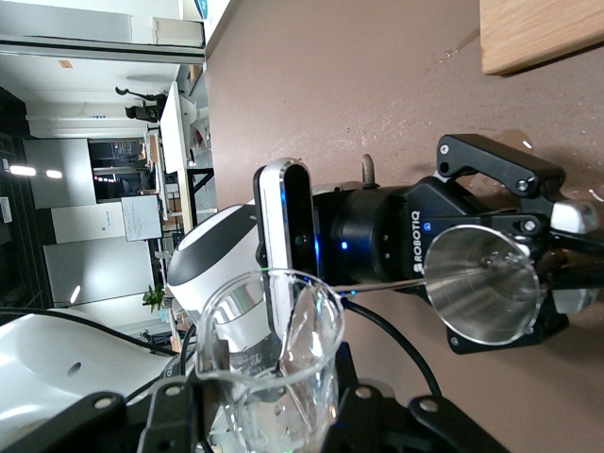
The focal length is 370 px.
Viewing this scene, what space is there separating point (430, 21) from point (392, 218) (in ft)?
0.632

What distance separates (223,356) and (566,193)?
22.0cm

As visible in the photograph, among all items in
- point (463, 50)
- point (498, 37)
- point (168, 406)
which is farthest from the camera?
point (463, 50)

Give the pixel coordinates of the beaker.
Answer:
[274,359]

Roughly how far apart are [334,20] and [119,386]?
49.6 cm

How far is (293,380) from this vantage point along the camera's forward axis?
0.123m

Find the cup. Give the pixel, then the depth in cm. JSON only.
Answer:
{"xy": [484, 283], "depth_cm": 17.9}

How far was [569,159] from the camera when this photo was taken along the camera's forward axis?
0.716 ft

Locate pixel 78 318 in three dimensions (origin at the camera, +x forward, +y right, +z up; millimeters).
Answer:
(427, -266, -107)

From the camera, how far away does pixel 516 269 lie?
0.539 ft

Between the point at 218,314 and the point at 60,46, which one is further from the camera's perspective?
the point at 60,46

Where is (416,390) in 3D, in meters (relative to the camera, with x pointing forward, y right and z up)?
(0.379, 0.117, -0.170)

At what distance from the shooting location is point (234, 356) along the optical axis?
15.1 cm

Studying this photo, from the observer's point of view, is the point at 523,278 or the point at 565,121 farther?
the point at 565,121

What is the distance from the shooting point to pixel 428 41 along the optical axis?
309 millimetres

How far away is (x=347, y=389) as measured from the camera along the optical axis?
0.119 meters

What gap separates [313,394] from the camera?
13.1cm

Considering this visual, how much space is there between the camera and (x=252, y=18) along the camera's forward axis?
0.727 metres

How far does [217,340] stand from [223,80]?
1.001 m
